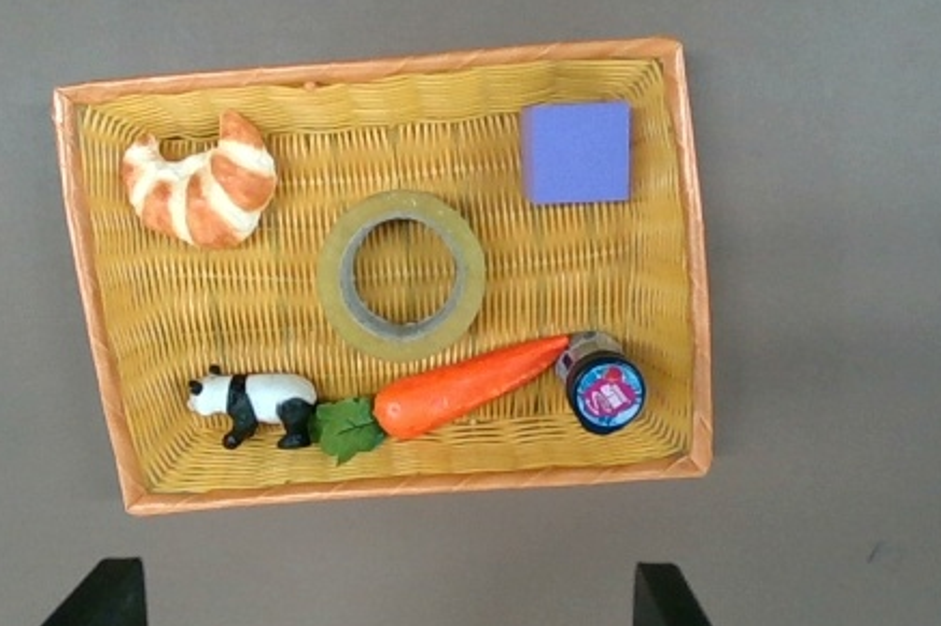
(1) Estimate the position of the tape with respect to the gripper's fingertips: three numbers x, y, z in inches, camera axes x right, y down, z forward.
Solution: (-1.1, -1.3, 15.2)
